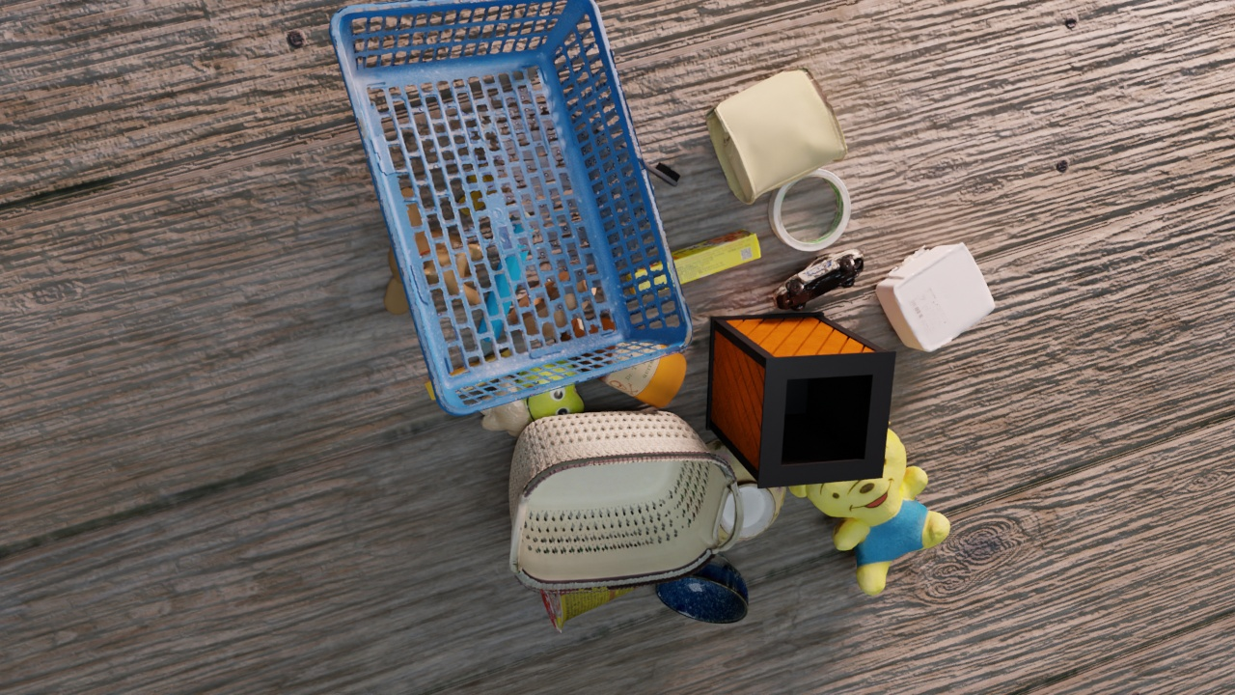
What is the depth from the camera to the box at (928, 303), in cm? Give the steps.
Opposite edges: (889, 322), (979, 268)
Real span parallel to the image plane ≈ 12.6 cm
Span in the image = sqrt((979 - 889)^2 + (322 - 268)^2) = 105 px
Focal length ≈ 890 px
Depth = focal length * real span / span in the image = 890 * 12.6 / 105 = 106.8 cm
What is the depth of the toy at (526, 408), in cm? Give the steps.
Opposite edges: (484, 428), (580, 395)
Real span parallel to the image plane ≈ 11.3 cm
Span in the image = sqrt((580 - 484)^2 + (428 - 395)^2) = 102 px
Depth = focal length * real span / span in the image = 890 * 11.3 / 102 = 98.6 cm
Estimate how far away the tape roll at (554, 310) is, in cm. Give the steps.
Opposite edges: (506, 318), (598, 318)
Real span parallel to the image plane ≈ 9.8 cm
Span in the image = 598 - 506 = 92 px
Depth = focal length * real span / span in the image = 890 * 9.8 / 92 = 94.8 cm
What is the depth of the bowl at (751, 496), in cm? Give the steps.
Opposite edges: (721, 443), (721, 538)
Real span parallel to the image plane ≈ 11.4 cm
Span in the image = 538 - 443 = 95 px
Depth = focal length * real span / span in the image = 890 * 11.4 / 95 = 106.8 cm
